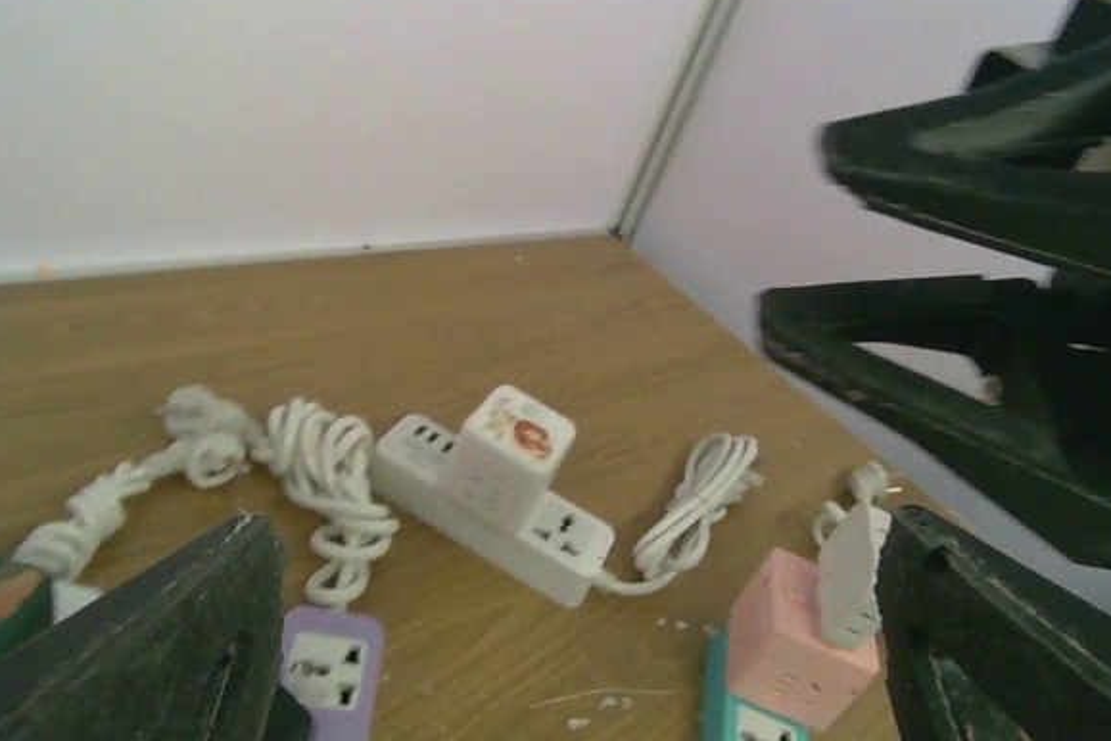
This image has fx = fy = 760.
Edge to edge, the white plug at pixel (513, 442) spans 0.058 m.
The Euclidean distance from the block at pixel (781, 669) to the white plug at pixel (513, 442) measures 0.184 m.
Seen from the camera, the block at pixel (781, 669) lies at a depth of 0.390 m.
